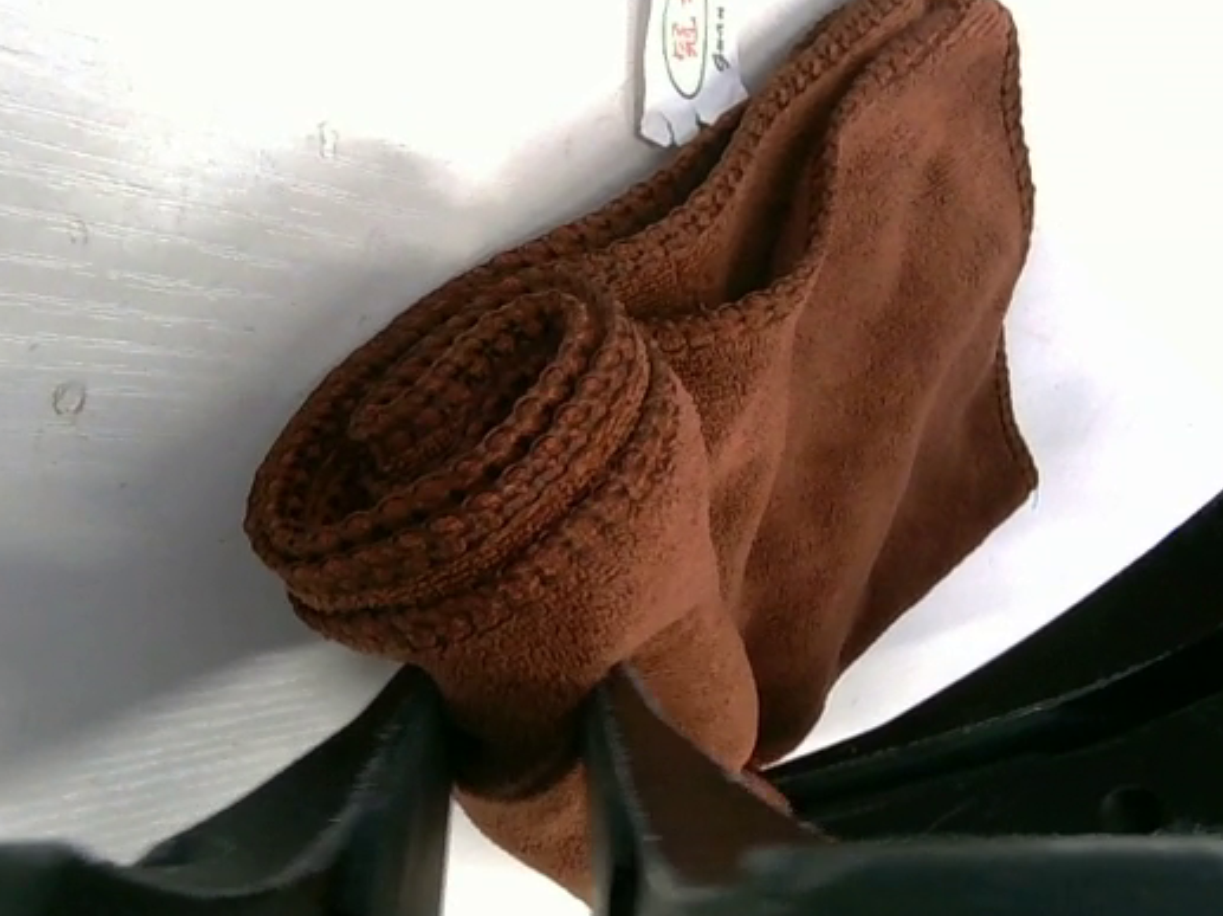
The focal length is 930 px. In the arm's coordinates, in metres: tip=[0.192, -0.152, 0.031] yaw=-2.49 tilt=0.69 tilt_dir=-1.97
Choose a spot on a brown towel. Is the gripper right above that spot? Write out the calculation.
Brown towel: pixel (691, 436)
Spot straight below the gripper: (447, 578)
Error right in the picture ≈ 0.015 m
Error up in the picture ≈ 0.041 m
Picture right, in the arm's axes = (cos(yaw), sin(yaw)) = (cos(-2.49), sin(-2.49)) = (-0.795, -0.606)
Picture up, in the arm's axes = (-sin(yaw), cos(yaw)) = (0.606, -0.795)
Move = error right × picture right + error up × picture up = 0.015 × (-0.795, -0.606) + 0.041 × (0.606, -0.795) = (0.013, -0.042) m
Goal = tip + move = (0.192, -0.152) + (0.013, -0.042) = (0.205, -0.194) m
Distance to move = √(0.013² + (-0.042)²) = 0.044 m
Lined up (within 0.02 m)? 0.044 ≥ 0.02, so no
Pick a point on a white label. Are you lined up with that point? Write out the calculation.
White label: pixel (691, 81)
Spot straight below the gripper: (447, 578)
Error right in the picture ≈ 0.050 m
Error up in the picture ≈ 0.079 m
Picture right, in the arm's axes = (cos(yaw), sin(yaw)) = (cos(-2.49), sin(-2.49)) = (-0.795, -0.606)
Picture up, in the arm's axes = (-sin(yaw), cos(yaw)) = (0.606, -0.795)
Move = error right × picture right + error up × picture up = 0.050 × (-0.795, -0.606) + 0.079 × (0.606, -0.795) = (0.008, -0.093) m
Goal = tip + move = (0.192, -0.152) + (0.008, -0.093) = (0.200, -0.245) m
Distance to move = √(0.008² + (-0.093)²) = 0.093 m
Lined up (within 0.02 m)? 0.093 ≥ 0.02, so no
